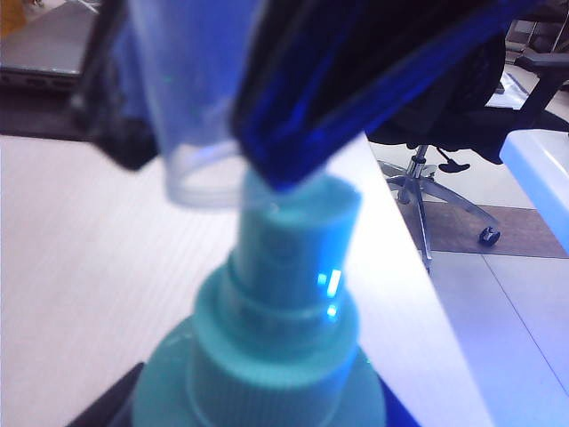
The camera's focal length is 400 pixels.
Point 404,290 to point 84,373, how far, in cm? 14.0 centimeters
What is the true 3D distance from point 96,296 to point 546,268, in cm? 143.4 centimeters
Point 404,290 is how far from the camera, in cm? 19.7 centimeters
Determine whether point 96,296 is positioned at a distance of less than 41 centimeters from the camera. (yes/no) Yes
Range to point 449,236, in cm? 134.3 centimeters
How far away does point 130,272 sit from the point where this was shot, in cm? 18.2 centimeters
